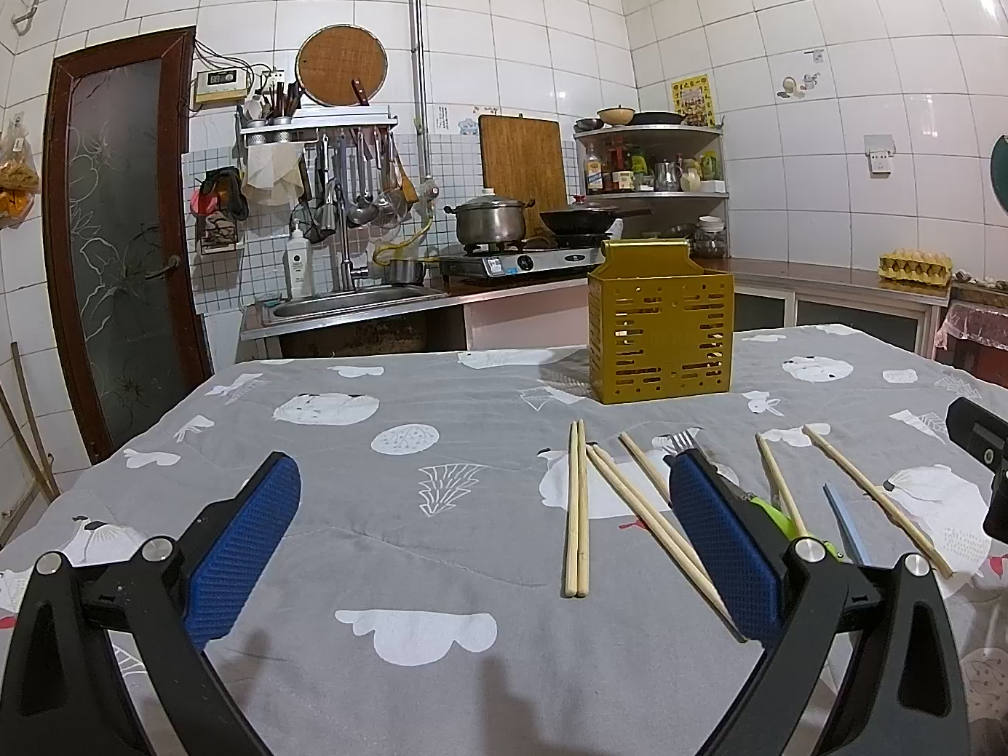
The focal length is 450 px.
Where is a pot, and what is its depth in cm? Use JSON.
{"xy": [490, 219], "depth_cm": 147.4}
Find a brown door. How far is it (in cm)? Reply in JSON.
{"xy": [118, 245], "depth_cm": 121.1}
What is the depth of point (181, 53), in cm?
115.9
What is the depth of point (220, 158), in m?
1.342
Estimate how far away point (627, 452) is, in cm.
34.2
